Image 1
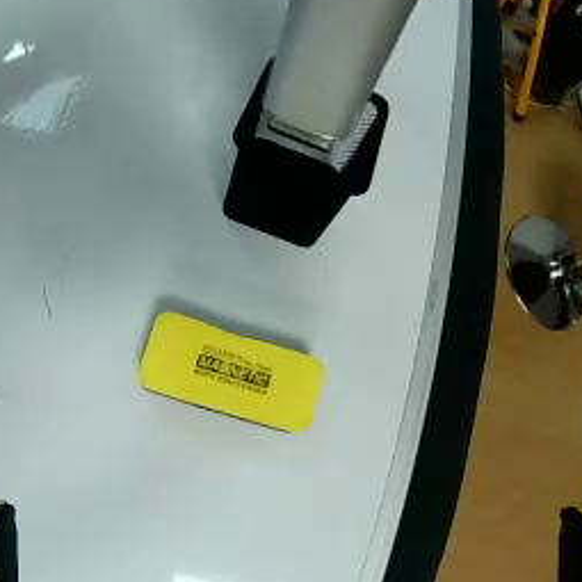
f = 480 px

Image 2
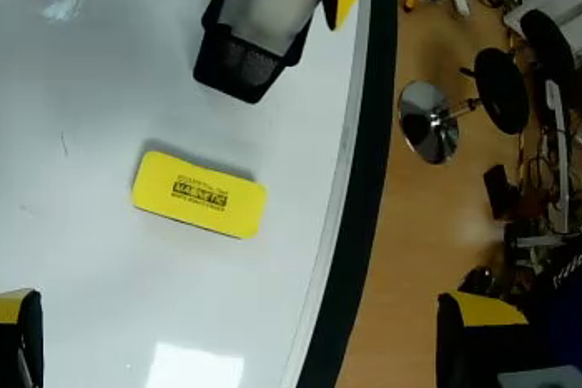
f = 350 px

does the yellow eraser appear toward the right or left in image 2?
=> left
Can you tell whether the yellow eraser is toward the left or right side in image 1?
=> left
